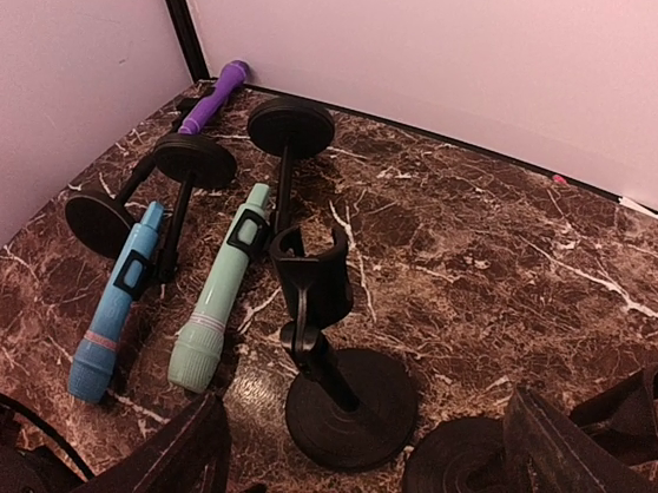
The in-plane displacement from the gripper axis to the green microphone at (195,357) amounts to 152 mm to the left and 167 mm down.
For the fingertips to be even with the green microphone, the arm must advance 169 mm.
